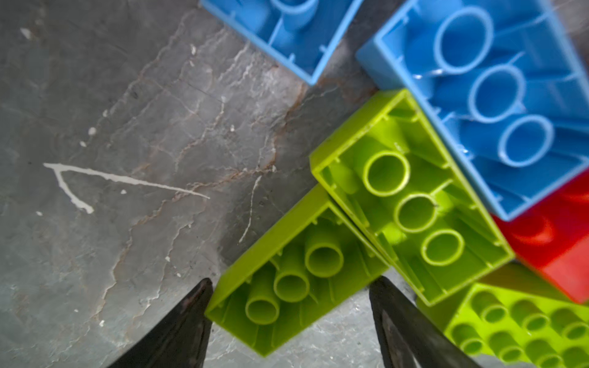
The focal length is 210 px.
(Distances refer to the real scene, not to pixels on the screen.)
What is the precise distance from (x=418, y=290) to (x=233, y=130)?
8.6cm

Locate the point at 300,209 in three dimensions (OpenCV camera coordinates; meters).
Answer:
(0.002, 0.012, 0.075)

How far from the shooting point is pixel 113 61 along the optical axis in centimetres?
7.4

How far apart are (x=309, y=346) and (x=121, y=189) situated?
12.1 centimetres

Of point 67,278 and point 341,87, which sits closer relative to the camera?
point 341,87

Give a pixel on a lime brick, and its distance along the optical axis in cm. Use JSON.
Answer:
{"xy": [296, 280], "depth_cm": 7.8}

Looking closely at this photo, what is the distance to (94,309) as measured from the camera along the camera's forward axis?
0.111 metres

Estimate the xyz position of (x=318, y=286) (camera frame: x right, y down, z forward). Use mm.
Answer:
(10, 41, 80)

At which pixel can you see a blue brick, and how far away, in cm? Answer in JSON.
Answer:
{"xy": [491, 95], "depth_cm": 5.5}

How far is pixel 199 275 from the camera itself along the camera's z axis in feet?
0.334

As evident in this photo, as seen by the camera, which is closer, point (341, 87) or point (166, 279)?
point (341, 87)

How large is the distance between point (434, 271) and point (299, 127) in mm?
70

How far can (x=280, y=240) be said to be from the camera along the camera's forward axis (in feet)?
0.230

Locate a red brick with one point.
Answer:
(554,245)

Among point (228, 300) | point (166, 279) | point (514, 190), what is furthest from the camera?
point (166, 279)

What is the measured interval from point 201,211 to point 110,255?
0.176ft

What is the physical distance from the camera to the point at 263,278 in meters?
0.081

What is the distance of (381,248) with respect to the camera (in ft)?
0.216

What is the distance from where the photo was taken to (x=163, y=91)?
2.99 inches

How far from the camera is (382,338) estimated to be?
0.282 feet
